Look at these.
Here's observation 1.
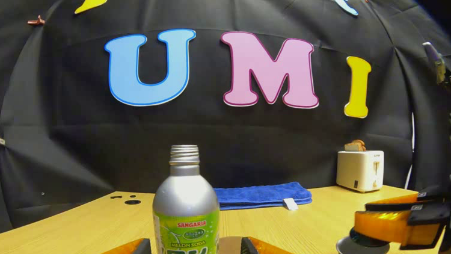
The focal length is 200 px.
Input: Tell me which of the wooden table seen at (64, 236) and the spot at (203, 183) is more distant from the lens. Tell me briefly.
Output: It's the wooden table seen at (64, 236).
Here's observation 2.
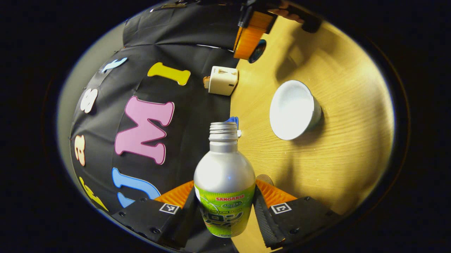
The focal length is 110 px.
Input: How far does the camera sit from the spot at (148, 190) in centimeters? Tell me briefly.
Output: Looks like 39.1 cm.
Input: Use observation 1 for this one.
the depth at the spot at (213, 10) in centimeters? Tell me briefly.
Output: Somewhere near 65.9 cm.
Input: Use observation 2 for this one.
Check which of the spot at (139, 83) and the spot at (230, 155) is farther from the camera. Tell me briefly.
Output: The spot at (139, 83) is further.
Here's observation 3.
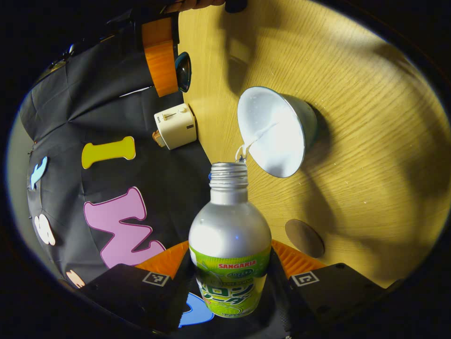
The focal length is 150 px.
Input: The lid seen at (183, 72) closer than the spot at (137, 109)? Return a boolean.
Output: True
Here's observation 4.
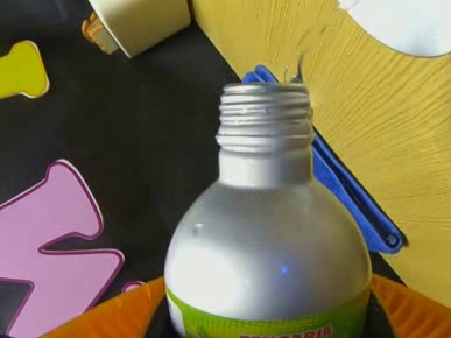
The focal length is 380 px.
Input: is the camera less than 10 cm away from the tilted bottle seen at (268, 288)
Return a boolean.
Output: True
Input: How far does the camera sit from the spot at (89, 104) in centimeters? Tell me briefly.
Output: 64.9 cm.
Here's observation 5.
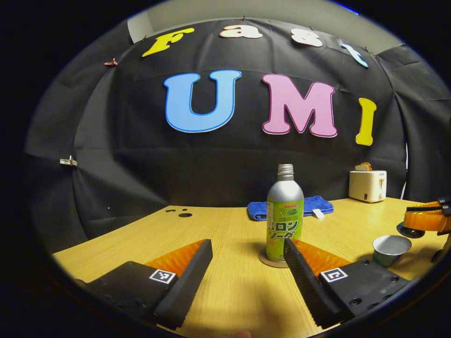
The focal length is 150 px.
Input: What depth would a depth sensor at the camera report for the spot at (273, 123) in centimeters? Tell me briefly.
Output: Maybe 54.7 cm.
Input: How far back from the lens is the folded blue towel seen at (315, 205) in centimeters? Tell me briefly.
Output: It's roughly 49.1 cm from the lens.
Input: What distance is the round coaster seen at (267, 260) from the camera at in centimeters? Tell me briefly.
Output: Around 22.3 cm.
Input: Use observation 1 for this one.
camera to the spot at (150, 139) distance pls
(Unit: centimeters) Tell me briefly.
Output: Close to 62.0 cm.
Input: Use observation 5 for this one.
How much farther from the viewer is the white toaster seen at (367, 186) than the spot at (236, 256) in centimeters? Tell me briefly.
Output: Just about 17.5 cm.
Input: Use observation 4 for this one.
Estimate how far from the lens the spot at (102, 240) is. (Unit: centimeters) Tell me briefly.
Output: About 57.5 cm from the camera.
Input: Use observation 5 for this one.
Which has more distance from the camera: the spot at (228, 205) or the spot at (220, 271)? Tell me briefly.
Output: My answer is the spot at (228, 205).
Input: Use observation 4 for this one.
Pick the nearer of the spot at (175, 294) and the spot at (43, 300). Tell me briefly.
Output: The spot at (175, 294), it seems.
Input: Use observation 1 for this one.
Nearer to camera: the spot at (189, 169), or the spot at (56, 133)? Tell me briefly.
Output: The spot at (189, 169) is closer.
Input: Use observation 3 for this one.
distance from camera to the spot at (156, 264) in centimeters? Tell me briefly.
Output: Its depth is about 7.6 cm.
